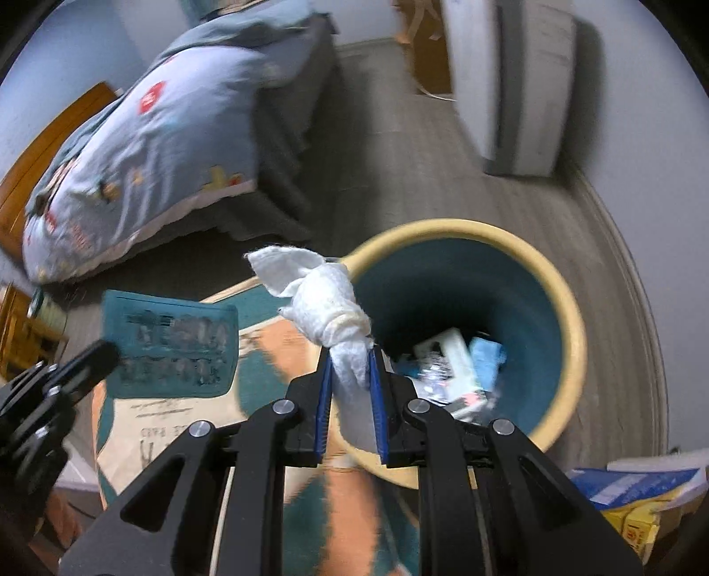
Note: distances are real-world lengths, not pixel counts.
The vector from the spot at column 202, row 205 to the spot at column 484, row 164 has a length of 28 in.
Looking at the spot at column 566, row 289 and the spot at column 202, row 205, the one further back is the spot at column 202, row 205.
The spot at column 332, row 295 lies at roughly 5 in from the camera.
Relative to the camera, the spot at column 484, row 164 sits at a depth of 25 in.
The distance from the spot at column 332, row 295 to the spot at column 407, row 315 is 10 in.
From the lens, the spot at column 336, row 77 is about 54 in away.
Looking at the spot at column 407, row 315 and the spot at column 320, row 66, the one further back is the spot at column 320, row 66.
